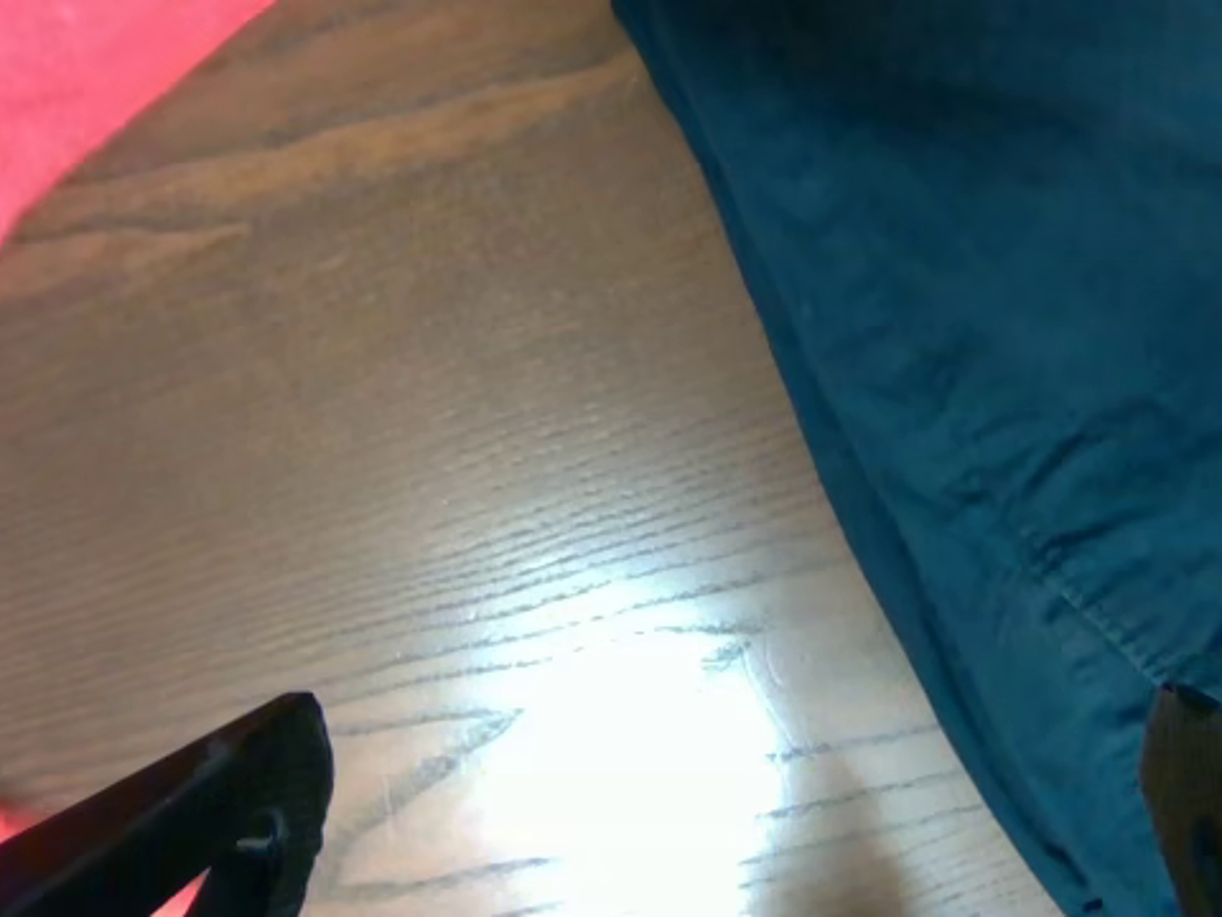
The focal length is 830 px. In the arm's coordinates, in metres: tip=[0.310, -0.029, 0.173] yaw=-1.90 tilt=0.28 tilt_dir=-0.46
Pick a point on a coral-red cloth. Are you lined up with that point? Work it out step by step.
Coral-red cloth: at (42, 67)
Going straight down, the gripper lands at: (710, 474)
Gap right in the image ≈ -0.202 m
Gap up in the image ≈ 0.125 m
Image right, in the arm's axes = (cos(yaw), sin(yaw)) = (cos(-1.90), sin(-1.90)) = (-0.323, -0.946)
Image up, in the arm's axes = (-sin(yaw), cos(yaw)) = (0.946, -0.323)
Move = gap right · image right + gap up · image up = -0.202 · (-0.323, -0.946) + 0.125 · (0.946, -0.323) = (0.183, 0.151) m
Goal = tip + move = (0.310, -0.029) + (0.183, 0.151) = (0.493, 0.122) m
Length of the move = √(0.183² + 0.151²) = 0.237 m
Lined up (within 0.02 m)? 0.237 ≥ 0.02, so no
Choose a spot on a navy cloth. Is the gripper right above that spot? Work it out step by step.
Navy cloth: at (1139, 230)
Going straight down, the gripper lands at: (710, 474)
Gap right in the image ≈ 0.128 m
Gap up in the image ≈ 0.079 m
Image right, in the arm's axes = (cos(yaw), sin(yaw)) = (cos(-1.90), sin(-1.90)) = (-0.323, -0.946)
Image up, in the arm's axes = (-sin(yaw), cos(yaw)) = (0.946, -0.323)
Move = gap right · image right + gap up · image up = 0.128 · (-0.323, -0.946) + 0.079 · (0.946, -0.323) = (0.033, -0.147) m
Goal = tip + move = (0.310, -0.029) + (0.033, -0.147) = (0.343, -0.176) m
Length of the move = √(0.033² + (-0.147)²) = 0.151 m
Lined up (within 0.02 m)? 0.151 ≥ 0.02, so no
